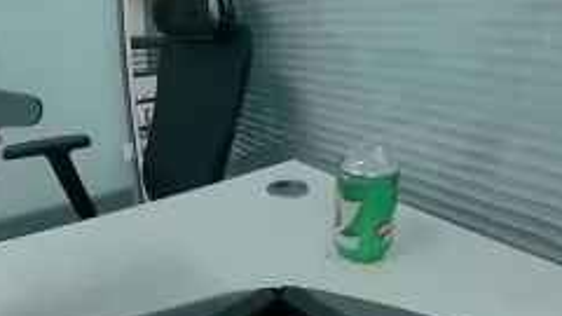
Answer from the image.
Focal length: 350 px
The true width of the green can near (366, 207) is 6.3 centimetres.
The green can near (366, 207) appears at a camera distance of 33.3 centimetres.
